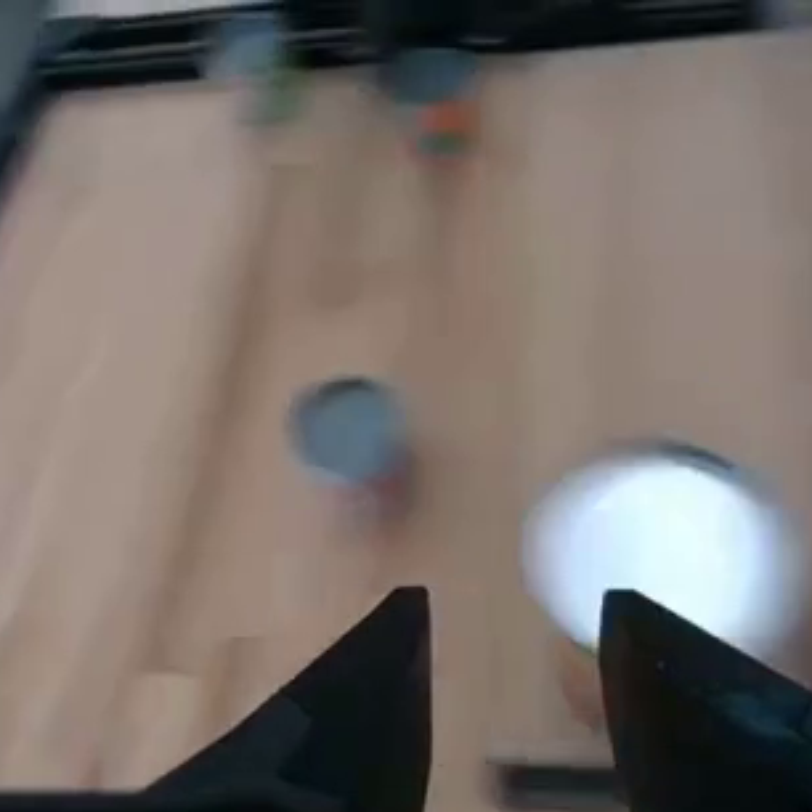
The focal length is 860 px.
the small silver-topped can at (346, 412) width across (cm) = 6.0
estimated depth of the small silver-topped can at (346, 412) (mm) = 511
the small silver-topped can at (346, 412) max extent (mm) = 88
